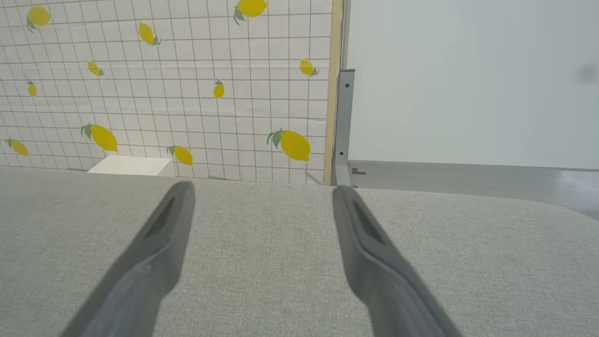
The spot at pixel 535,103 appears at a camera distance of 100 centimetres.
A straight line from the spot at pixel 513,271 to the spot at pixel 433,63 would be 75 centimetres long.
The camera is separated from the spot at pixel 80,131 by 99 centimetres.
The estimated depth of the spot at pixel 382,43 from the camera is 95 centimetres.
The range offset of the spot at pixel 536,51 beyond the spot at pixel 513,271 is 61 centimetres.
